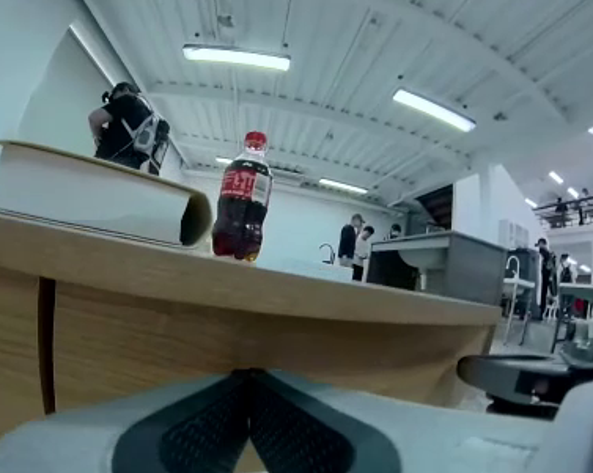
Checking: how far is the spot at (183, 156) from my camera right now (m)? Reply in plain English.
5.23 metres, roughly.

Is the bottle at (241, 200) farther from the camera than the spot at (313, 178), or is it the other way around? Reply in plain English. (Use "skip" if it's out of view.)
Probably the spot at (313, 178).

Does the gap between the lens and the spot at (397, 256) exceed 4 metres? Answer yes or no.
No.

